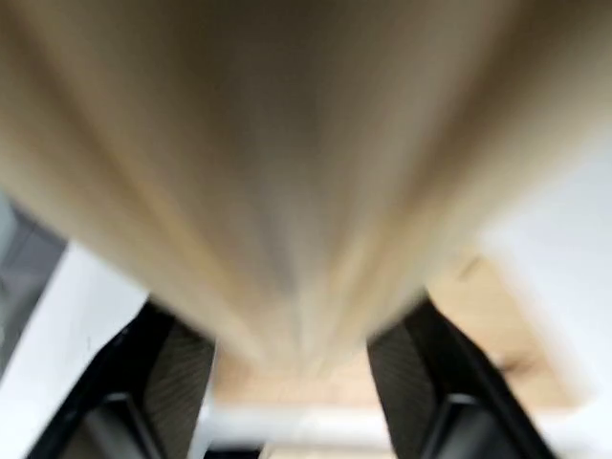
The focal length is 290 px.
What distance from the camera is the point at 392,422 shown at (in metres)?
0.073

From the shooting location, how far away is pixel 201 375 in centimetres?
7.7

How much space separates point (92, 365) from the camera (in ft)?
0.205

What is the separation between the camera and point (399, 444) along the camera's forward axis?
7.1cm

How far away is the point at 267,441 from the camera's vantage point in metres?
0.153

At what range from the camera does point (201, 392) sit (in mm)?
79

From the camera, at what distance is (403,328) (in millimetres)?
68
